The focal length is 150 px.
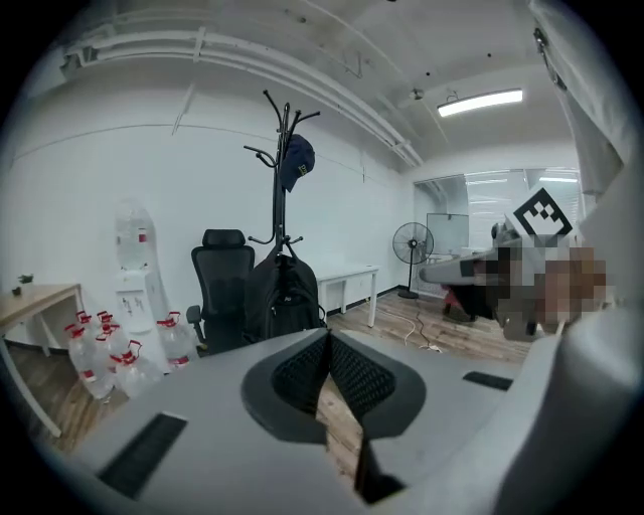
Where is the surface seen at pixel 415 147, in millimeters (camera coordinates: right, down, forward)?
(1950, -2345, 2589)

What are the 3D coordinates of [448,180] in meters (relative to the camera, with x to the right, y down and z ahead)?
(2.390, -1.458, 2.289)

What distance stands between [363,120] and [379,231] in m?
1.73

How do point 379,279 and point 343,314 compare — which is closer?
point 343,314

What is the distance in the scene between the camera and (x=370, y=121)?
1.63 meters

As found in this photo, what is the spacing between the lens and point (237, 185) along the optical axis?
1.23m

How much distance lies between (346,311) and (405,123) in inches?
132.33

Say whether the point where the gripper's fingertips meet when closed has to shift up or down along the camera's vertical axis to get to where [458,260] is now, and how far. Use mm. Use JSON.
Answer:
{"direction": "up", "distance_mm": 48}

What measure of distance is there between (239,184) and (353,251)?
1.65 metres

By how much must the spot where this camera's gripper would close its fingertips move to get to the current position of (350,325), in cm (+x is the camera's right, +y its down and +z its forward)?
(31.3, 80.9, 165.8)

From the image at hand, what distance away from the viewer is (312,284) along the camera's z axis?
0.59 metres

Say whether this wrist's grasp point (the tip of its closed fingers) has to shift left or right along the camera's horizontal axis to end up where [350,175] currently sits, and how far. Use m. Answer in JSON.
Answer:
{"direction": "right", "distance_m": 0.371}

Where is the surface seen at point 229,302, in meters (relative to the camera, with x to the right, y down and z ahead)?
(-0.758, 0.374, 1.077)

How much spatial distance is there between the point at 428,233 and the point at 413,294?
1199 millimetres

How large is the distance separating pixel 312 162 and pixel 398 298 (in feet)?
8.99

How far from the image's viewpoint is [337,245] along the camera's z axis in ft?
6.52

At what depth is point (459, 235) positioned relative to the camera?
2.43 metres

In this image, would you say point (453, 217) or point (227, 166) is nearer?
point (227, 166)

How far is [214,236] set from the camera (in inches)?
42.19

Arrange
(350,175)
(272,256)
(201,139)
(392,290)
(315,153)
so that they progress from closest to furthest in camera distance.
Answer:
(272,256)
(201,139)
(315,153)
(350,175)
(392,290)

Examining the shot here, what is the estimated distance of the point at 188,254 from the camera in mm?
1019

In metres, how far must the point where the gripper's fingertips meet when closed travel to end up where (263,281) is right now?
0.45

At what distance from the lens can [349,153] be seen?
2.02 m

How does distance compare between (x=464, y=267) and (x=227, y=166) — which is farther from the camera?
(x=227, y=166)

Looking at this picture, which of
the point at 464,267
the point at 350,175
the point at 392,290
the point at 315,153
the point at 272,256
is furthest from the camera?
the point at 392,290

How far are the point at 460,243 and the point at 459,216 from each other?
1.782 ft

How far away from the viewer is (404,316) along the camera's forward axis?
192.7 cm
